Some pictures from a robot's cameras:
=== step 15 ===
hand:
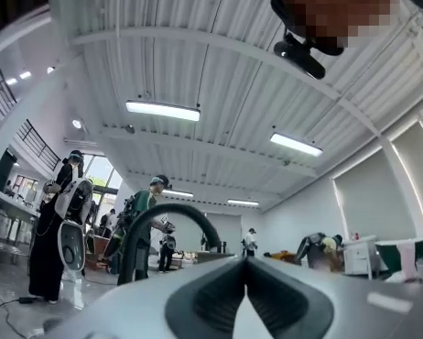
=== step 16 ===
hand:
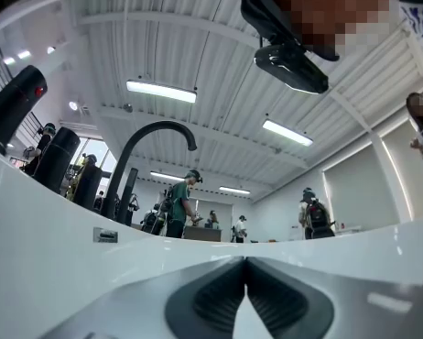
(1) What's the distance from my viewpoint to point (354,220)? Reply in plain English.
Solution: That's 191 cm.
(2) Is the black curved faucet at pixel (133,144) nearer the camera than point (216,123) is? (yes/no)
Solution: Yes.
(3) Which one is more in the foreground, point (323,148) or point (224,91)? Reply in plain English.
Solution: point (224,91)
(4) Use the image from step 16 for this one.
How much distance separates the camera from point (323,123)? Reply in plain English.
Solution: Depth: 225 cm.
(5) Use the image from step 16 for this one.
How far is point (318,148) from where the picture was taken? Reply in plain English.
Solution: Roughly 283 cm.
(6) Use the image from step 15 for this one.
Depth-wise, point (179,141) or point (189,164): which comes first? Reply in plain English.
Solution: It looks like point (179,141) is nearer.
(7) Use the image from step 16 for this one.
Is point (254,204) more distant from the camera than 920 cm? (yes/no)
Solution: No.
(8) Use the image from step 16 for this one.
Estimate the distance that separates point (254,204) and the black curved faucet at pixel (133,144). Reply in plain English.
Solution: About 562 cm, straight-line.
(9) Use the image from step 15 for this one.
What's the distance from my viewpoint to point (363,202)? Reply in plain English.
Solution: Close to 186 cm.
